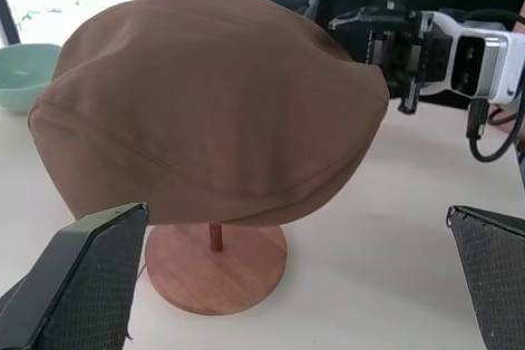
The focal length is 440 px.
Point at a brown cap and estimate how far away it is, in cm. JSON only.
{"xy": [200, 103], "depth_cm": 24.4}
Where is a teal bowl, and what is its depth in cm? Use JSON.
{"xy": [9, 78], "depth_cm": 65.4}
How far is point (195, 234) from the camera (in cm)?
43.7
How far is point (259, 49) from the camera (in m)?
0.252
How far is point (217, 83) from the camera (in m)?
0.245
